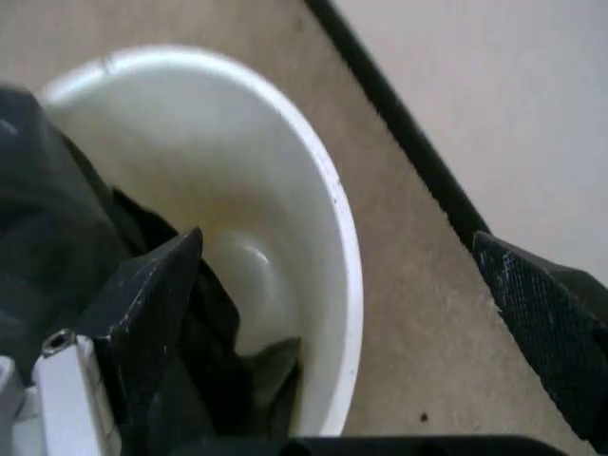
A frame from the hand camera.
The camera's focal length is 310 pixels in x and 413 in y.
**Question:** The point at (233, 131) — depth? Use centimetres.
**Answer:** I'd estimate 25cm.

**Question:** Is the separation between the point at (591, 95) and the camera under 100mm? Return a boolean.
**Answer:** False

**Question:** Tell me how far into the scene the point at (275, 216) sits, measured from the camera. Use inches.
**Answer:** Approximately 13in.

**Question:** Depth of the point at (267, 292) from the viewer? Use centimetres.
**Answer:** It's roughly 39cm from the lens.

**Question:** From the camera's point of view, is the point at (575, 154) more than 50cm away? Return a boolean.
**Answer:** False

